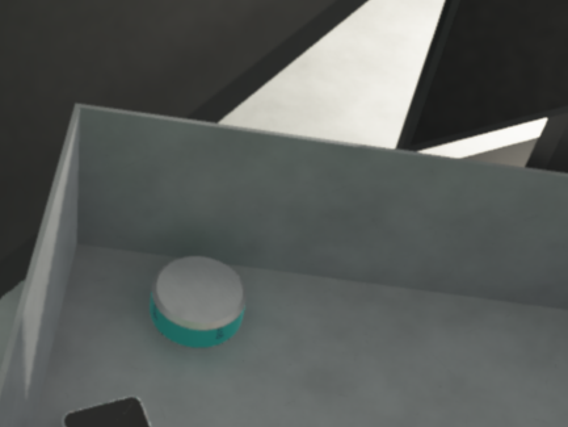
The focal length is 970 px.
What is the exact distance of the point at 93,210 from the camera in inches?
34.74

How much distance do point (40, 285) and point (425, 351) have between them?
371mm

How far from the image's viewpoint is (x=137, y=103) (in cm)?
108.4

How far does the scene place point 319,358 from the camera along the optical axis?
2.847 ft

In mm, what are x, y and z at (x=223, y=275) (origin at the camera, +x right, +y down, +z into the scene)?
(-54, 56, 871)

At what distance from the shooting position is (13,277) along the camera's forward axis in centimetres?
103.8

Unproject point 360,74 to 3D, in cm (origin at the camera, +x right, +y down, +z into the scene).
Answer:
(9.3, -17.0, 118.9)

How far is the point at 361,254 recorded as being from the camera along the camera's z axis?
914 millimetres

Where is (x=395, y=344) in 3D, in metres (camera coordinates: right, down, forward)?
(0.102, 0.121, 0.894)

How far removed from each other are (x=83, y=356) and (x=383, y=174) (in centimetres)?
30.4

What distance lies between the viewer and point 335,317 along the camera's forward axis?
90.5cm

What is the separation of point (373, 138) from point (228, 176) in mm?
301

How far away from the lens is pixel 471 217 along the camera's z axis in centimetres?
87.7

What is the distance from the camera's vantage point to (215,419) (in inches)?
31.62

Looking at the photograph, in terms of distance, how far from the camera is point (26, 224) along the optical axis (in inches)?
39.63
